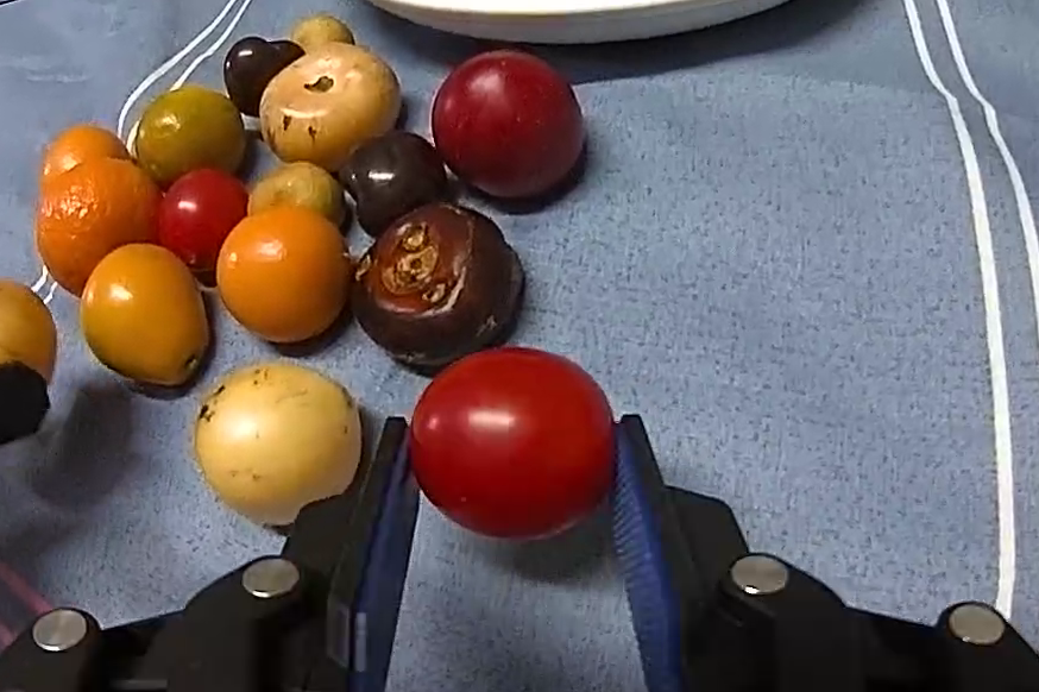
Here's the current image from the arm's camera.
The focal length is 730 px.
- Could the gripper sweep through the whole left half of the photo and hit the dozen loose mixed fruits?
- yes
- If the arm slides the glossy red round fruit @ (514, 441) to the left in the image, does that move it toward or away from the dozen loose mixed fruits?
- toward
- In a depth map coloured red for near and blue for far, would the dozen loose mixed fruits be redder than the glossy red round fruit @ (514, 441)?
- no
